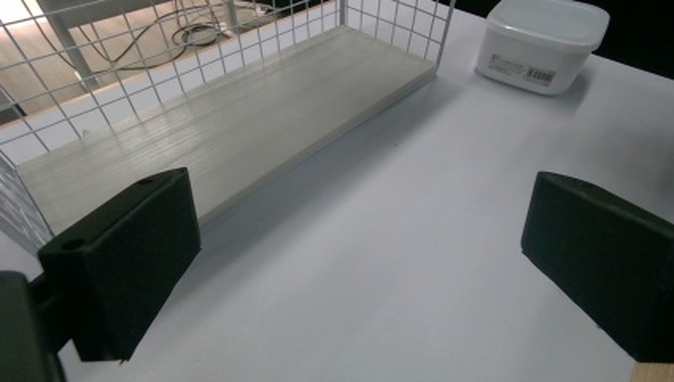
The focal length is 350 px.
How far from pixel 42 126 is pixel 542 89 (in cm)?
50.8

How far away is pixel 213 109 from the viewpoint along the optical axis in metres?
0.33

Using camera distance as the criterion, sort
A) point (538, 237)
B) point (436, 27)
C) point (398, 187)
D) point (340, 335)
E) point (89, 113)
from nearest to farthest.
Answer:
point (538, 237) < point (340, 335) < point (398, 187) < point (89, 113) < point (436, 27)

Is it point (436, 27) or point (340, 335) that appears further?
point (436, 27)

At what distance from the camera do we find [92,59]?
5.304 feet

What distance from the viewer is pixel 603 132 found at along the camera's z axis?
347mm

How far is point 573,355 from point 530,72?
11.41 inches

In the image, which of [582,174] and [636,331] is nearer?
[636,331]

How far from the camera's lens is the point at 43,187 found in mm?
260

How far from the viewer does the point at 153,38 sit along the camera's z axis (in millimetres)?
1804

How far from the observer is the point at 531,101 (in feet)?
1.25

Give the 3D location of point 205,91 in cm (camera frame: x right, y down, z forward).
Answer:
(-13.4, -10.1, 35.0)

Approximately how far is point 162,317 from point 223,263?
4.8cm

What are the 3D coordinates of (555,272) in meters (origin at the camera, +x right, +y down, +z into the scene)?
(0.053, 0.020, 0.083)

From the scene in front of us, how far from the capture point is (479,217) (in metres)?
0.27

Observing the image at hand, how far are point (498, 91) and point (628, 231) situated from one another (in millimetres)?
369

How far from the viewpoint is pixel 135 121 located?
314mm

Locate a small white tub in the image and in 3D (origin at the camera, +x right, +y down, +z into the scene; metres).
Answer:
(542, 43), at (0.208, -0.149, 0.346)
